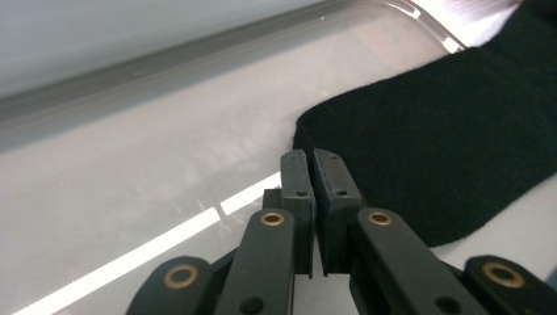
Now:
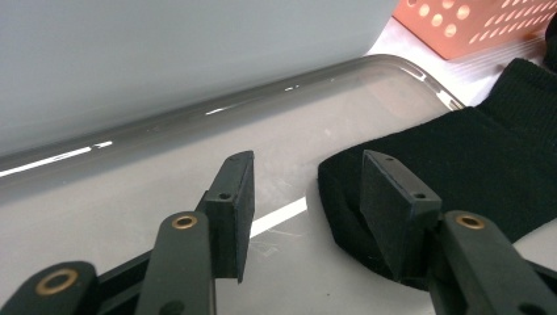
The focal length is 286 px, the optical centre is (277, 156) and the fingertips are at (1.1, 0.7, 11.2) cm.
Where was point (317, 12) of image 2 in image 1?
out of view
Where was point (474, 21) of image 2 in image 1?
out of view
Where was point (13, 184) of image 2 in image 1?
out of view
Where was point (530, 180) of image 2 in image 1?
[538, 126]
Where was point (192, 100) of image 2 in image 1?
[149, 49]
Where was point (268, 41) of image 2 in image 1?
out of view
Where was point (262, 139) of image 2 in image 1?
[227, 96]
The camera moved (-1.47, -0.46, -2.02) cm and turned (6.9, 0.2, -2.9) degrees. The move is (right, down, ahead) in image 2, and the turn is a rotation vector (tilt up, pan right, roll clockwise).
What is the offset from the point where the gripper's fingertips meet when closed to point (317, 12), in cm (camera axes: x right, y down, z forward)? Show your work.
Match in image 1: out of view, so can't triangulate
Estimated depth ≈ 15.1 cm
Right of the camera = (x − centre x) × depth ÷ focal length = (317 − 277) × 15.1 ÷ 286 = 2.1 cm
Down from the camera = (y − centre y) × depth ÷ focal length = (12 − 156) × 15.1 ÷ 286 = -7.6 cm
Offset = (right, down, depth) − fingertips = (2.1, -7.6, 15.1) − (1.1, 0.7, 11.2) = (1.0, -8.3, 3.9) cm
Would closing now pinch that exact spot? no
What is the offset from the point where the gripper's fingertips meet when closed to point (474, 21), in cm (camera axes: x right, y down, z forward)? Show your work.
Match in image 1: out of view, so can't triangulate
Estimated depth ≈ 21.3 cm
Right of the camera ≈ 14.9 cm
Down from the camera ≈ -10.2 cm
Offset = (right, down, depth) − fingertips = (14.9, -10.2, 21.3) − (1.1, 0.7, 11.2) = (13.8, -10.9, 10.1) cm
Would closing now pinch that exact spot? no
